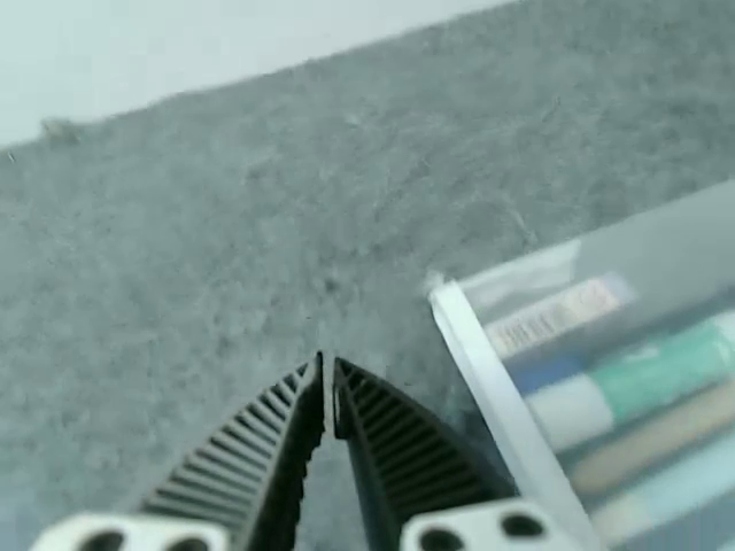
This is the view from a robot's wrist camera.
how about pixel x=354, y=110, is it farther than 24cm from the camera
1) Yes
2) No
1) Yes
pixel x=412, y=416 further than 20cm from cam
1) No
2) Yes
1) No
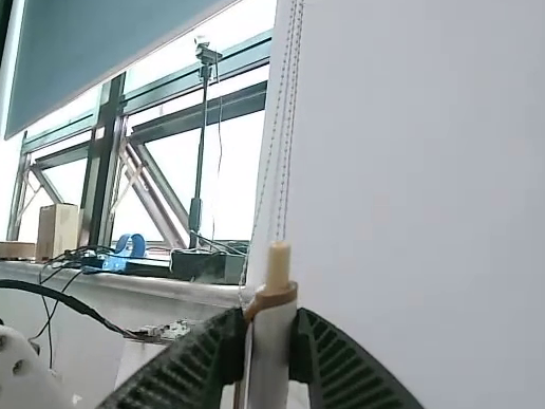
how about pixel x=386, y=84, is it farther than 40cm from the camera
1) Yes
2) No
1) Yes
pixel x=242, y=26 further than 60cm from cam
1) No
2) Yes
2) Yes
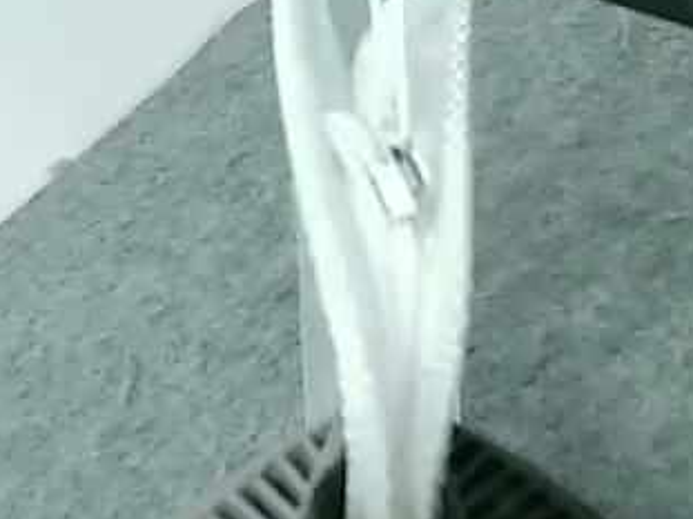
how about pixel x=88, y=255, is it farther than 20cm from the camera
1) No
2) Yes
2) Yes
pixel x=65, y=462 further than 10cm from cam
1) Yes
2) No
1) Yes
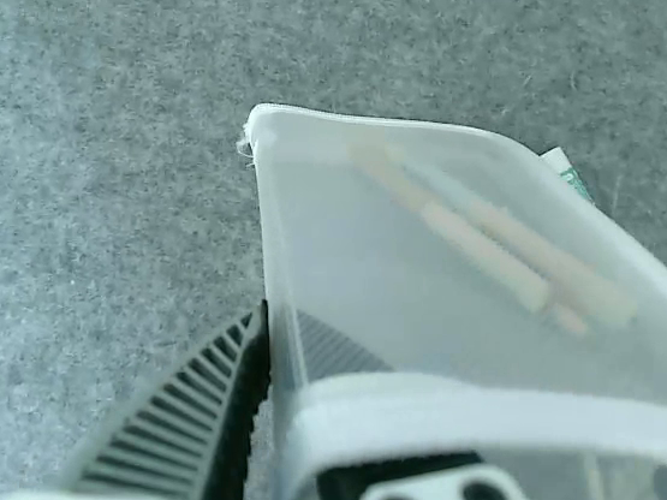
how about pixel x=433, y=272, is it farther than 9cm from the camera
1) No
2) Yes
2) Yes
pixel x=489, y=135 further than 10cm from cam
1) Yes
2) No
1) Yes
